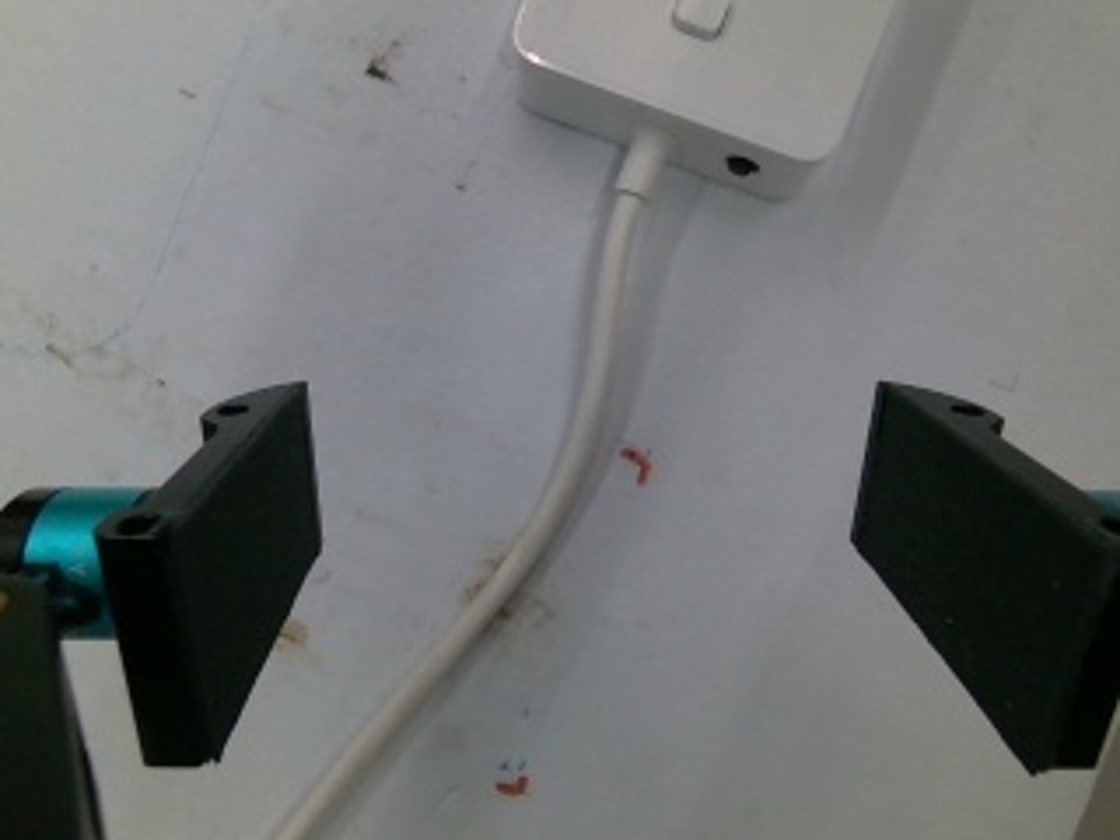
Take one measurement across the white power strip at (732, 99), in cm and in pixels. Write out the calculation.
Actual size ≈ 8.5 cm
Opposite edges: (523, 99), (855, 99)
Size in pixels = 855 − 523 = 332 px
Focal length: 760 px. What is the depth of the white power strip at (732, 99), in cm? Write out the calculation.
Distance from the camera = focal length × actual size ÷ size in pixels = 760 × 8.5 ÷ 332 = 19.5 cm
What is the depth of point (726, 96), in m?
0.185
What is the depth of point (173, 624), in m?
0.071
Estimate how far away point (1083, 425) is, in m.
0.204
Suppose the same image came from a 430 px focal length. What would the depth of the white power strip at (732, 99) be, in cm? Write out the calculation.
Distance from the camera = focal length × actual size ÷ size in pixels = 430 × 8.5 ÷ 332 = 11.0 cm
